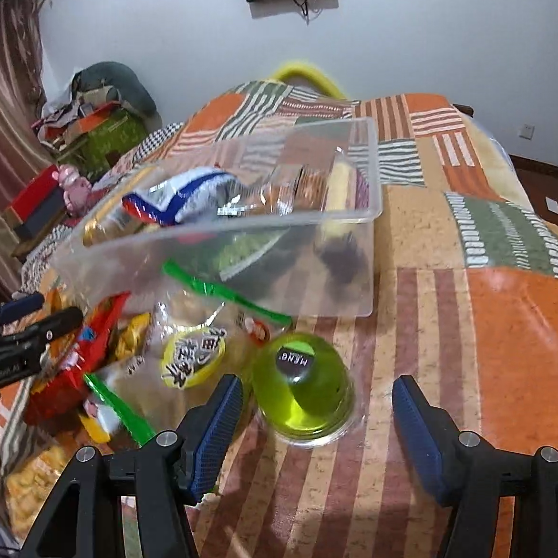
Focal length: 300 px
[INFO] breadth of the green jelly cup: 1.7 inches
[INFO] the bed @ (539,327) depth: 5.3 inches
